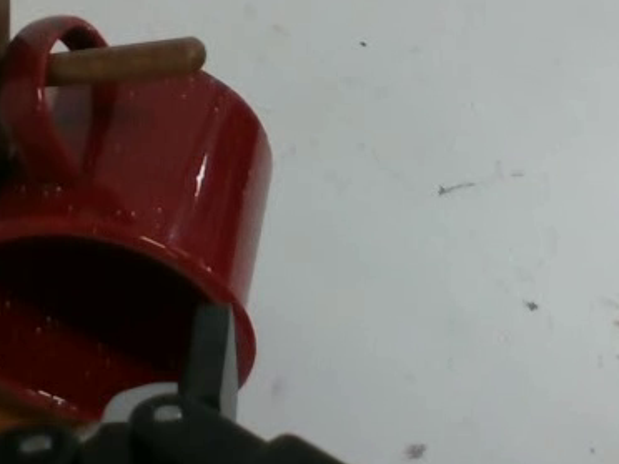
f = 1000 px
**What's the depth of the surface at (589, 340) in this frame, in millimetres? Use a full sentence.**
From the lens, the surface at (589, 340) is about 484 mm away.

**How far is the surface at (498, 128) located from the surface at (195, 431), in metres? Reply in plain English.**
Straight-line distance, the surface at (498, 128) to the surface at (195, 431): 0.445 m.

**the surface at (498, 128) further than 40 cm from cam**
yep

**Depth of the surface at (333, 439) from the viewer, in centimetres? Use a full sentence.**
Seen from the camera, the surface at (333, 439) lies at a depth of 41.7 cm.

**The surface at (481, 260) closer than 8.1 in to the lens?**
nope

